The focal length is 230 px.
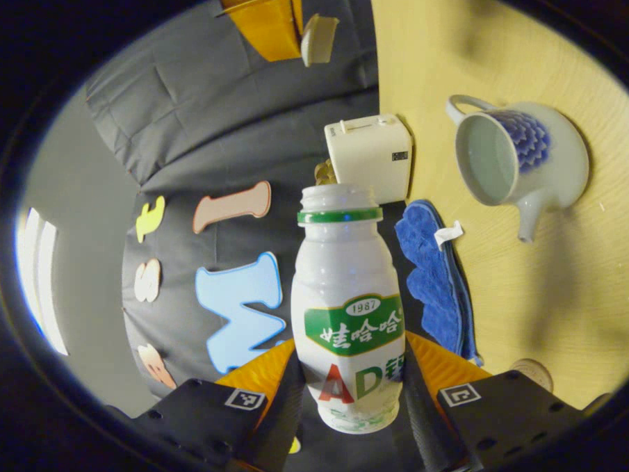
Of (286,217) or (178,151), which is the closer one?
(286,217)

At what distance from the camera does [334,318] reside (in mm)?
85

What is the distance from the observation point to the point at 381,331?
3.46 inches

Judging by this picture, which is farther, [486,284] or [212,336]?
[212,336]

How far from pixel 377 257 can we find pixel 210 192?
34.55 inches

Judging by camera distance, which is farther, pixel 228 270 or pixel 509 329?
pixel 228 270

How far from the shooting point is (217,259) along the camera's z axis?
0.680m

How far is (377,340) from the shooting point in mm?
87

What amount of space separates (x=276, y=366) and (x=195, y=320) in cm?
68.5

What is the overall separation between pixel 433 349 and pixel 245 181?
2.695 feet

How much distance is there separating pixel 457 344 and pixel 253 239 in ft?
2.020

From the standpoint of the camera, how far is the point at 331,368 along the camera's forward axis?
0.287 feet

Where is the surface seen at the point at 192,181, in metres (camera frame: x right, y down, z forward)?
(-0.568, -0.279, 0.880)

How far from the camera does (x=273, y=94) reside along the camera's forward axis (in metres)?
0.753

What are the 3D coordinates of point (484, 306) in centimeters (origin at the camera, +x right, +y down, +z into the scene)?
(24.8, 12.2, 24.3)

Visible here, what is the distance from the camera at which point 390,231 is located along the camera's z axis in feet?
1.915

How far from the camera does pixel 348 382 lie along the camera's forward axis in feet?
0.276
